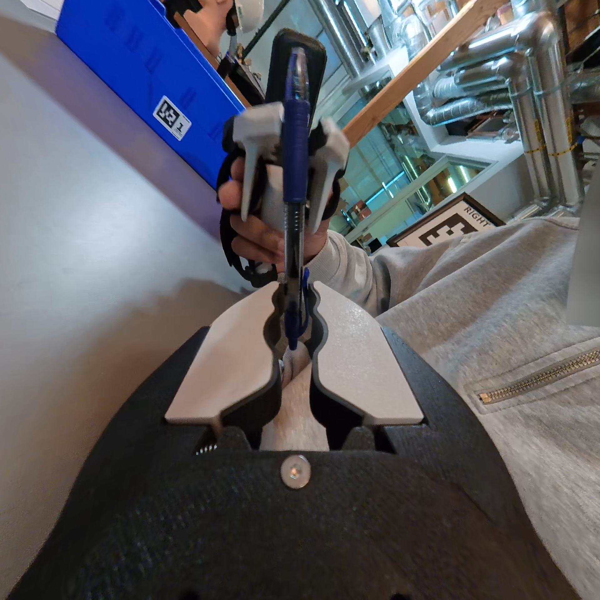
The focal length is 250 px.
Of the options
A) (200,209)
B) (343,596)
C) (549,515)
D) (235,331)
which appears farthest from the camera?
(200,209)

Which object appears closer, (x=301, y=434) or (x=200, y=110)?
(x=301, y=434)

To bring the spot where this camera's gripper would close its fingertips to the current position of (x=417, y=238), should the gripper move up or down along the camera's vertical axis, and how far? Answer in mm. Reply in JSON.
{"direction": "up", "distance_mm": 198}

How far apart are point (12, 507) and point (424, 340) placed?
12.32 inches

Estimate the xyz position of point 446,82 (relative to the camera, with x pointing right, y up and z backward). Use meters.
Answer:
(1.736, 2.572, -2.979)

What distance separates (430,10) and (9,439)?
4753 millimetres

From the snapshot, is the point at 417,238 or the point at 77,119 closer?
the point at 77,119

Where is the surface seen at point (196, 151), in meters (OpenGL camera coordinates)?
(-0.145, 0.209, -0.354)

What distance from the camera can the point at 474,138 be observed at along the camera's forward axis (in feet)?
10.69

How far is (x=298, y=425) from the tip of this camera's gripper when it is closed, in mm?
159

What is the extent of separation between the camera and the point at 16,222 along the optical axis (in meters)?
0.13

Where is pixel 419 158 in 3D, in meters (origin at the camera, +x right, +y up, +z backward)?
(2.253, 2.665, -4.744)

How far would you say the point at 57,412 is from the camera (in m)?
0.10

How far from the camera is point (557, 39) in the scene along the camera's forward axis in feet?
5.43

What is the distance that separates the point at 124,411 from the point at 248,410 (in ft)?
0.10

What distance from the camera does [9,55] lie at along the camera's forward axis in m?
0.20

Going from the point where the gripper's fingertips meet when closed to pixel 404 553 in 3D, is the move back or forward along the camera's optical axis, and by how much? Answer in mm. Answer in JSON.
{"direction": "back", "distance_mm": 104}

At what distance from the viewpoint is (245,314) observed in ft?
0.33

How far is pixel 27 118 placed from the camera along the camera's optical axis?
0.584 ft

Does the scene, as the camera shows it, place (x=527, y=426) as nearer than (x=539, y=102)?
Yes

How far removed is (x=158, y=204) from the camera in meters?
0.24

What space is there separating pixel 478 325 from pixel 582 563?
0.586 ft

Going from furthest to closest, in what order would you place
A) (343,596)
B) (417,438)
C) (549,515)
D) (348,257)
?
1. (348,257)
2. (549,515)
3. (417,438)
4. (343,596)

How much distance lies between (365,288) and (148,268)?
294 mm

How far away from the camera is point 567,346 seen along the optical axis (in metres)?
0.21

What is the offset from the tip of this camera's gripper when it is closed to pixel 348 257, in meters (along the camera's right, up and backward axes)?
(0.070, 0.050, -0.211)
